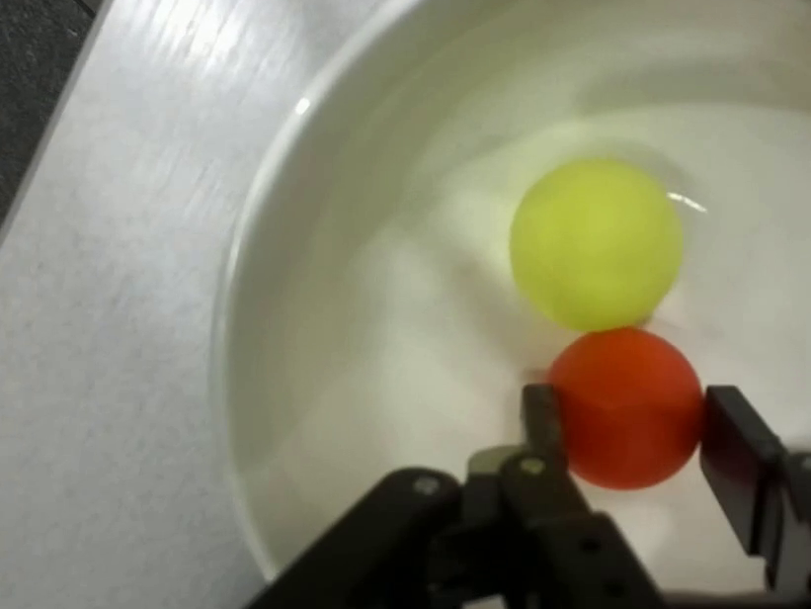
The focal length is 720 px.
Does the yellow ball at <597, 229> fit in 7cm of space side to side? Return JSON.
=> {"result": true}
